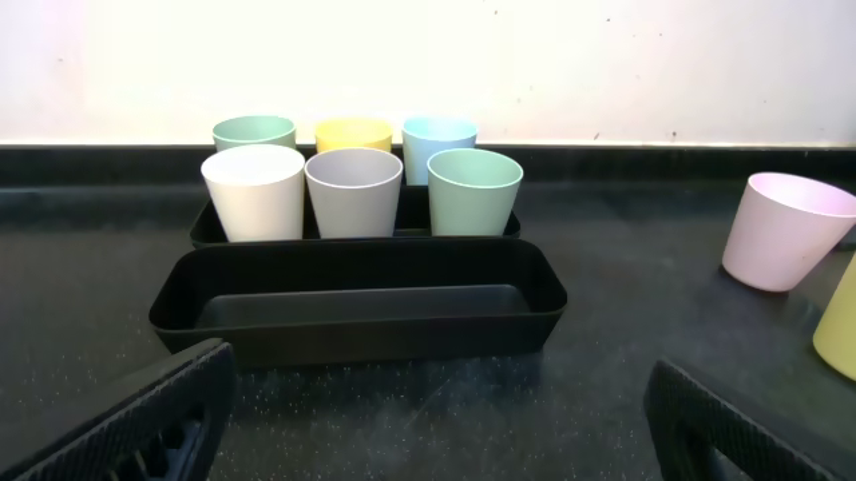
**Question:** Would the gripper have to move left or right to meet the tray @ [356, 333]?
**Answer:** Left

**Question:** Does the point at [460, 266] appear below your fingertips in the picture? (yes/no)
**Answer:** No

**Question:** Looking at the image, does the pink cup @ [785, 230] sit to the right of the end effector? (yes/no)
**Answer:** Yes

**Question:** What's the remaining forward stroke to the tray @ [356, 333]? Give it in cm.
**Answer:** 13.4 centimeters

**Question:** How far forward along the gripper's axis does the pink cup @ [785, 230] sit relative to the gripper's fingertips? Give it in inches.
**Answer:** 9.8 inches

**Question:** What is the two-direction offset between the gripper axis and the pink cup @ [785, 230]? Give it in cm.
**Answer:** Right by 27.0 centimeters / down by 6.7 centimeters

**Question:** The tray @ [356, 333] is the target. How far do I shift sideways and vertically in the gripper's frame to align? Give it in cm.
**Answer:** Left by 4.6 centimeters / down by 9.1 centimeters

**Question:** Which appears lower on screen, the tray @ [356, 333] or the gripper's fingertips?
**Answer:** The gripper's fingertips

